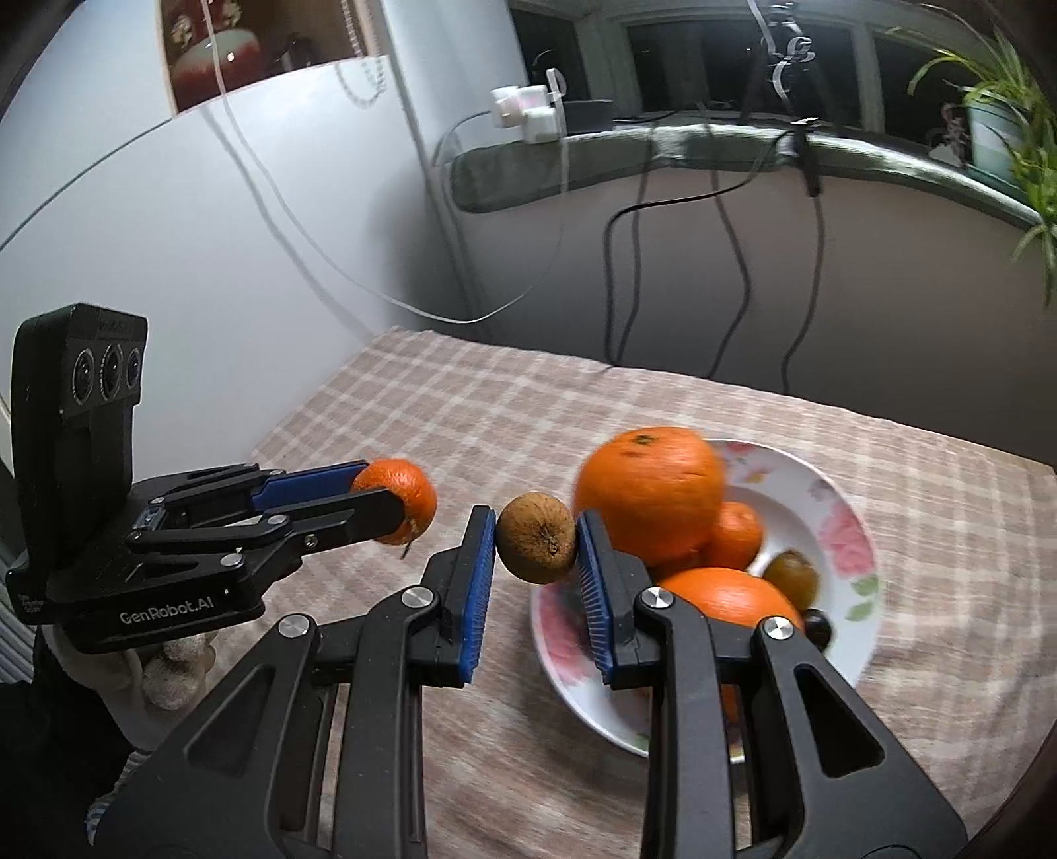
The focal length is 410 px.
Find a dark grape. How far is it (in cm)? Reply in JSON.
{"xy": [817, 624], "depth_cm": 13.0}
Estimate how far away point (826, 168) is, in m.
0.24
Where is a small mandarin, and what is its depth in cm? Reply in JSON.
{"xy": [736, 534], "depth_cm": 17.8}
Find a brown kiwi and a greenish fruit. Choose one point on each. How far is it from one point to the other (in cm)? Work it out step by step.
Brown kiwi: at (536, 538), depth ≈ 11.2 cm
Greenish fruit: at (793, 571), depth ≈ 15.6 cm
Gap across the image ≈ 13.0 cm
Depth gap = 15.6 − 11.2 = 4.4 cm
Distance = √(gap across the image² + depth gap²) = √(13.0² + 4.4²) = 13.7 cm
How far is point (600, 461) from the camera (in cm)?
18.2
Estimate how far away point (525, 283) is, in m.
0.55
